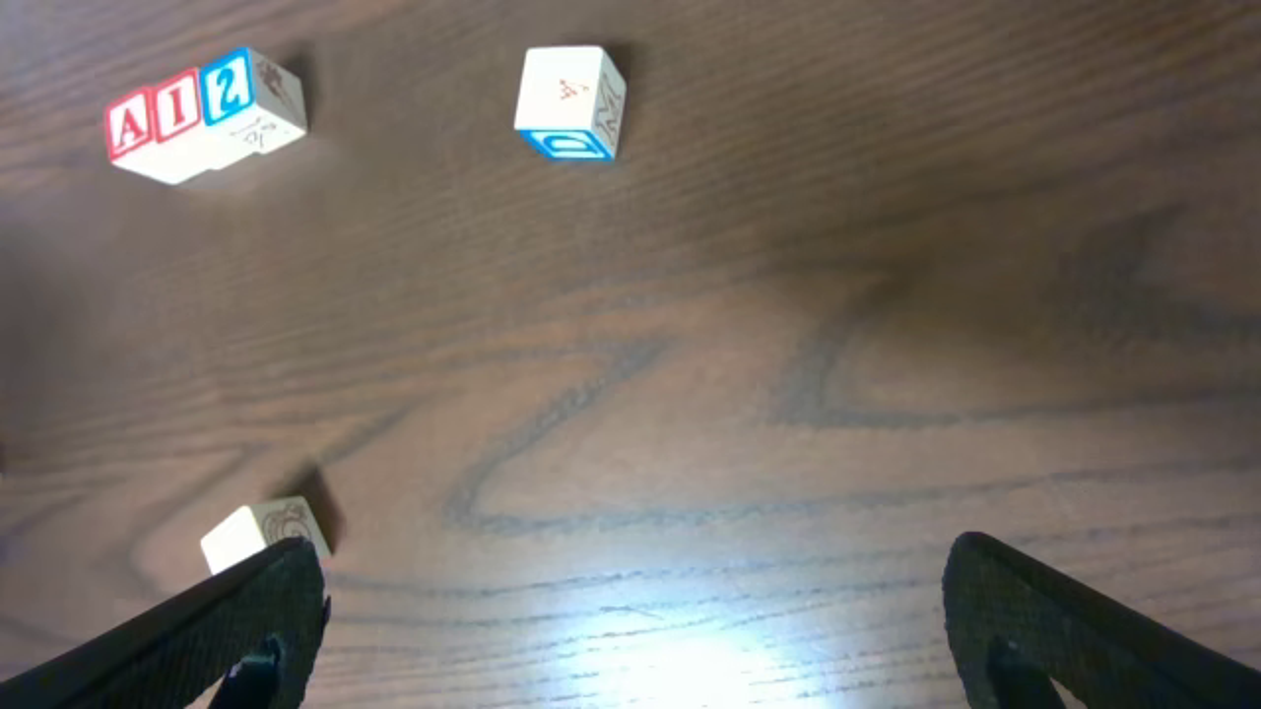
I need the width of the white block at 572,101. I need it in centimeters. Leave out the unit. 3.8
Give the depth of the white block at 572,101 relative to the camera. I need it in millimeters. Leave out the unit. 222
